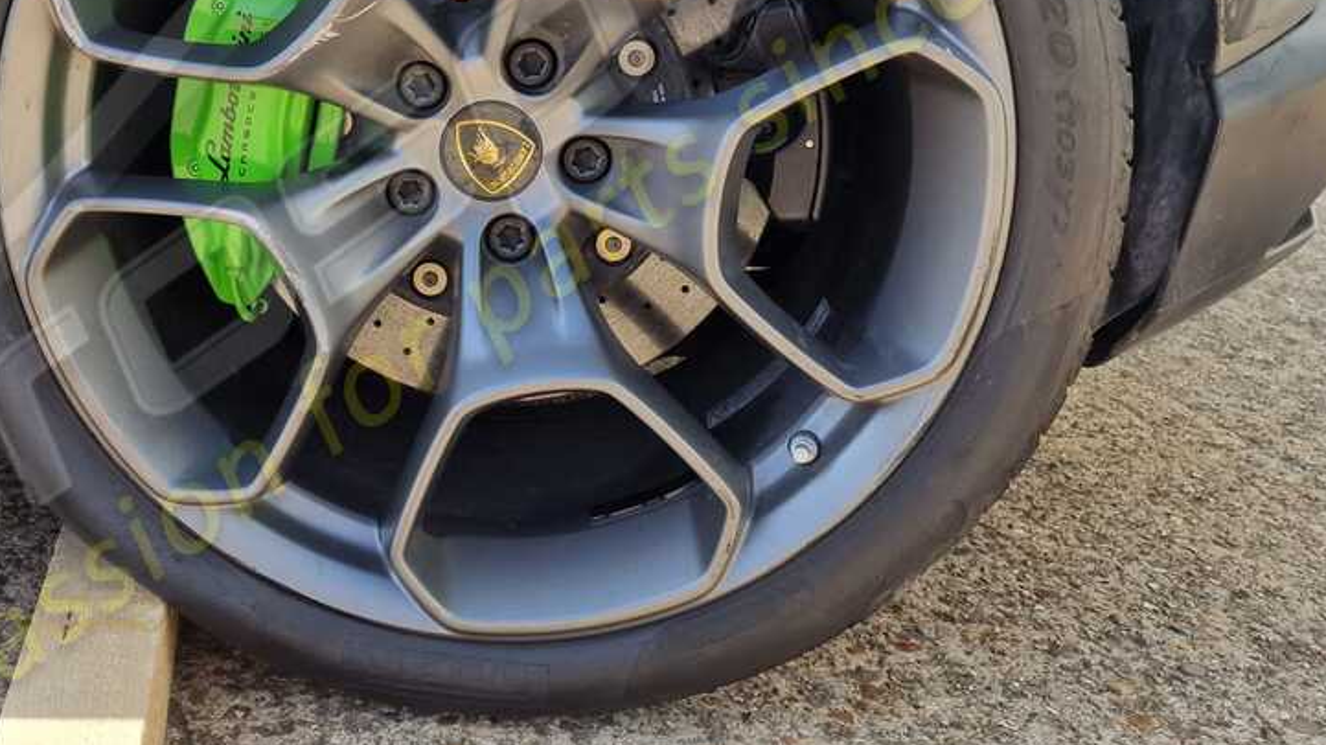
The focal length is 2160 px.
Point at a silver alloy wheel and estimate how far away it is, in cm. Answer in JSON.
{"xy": [471, 39], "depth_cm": 116.9}
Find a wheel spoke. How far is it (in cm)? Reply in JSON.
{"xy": [539, 363], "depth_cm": 118.3}
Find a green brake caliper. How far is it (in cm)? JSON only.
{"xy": [254, 111], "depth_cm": 124.1}
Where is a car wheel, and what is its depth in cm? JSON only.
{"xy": [517, 113], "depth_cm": 117.9}
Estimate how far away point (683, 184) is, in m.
1.159
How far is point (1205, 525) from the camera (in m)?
1.385
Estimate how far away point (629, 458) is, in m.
1.286
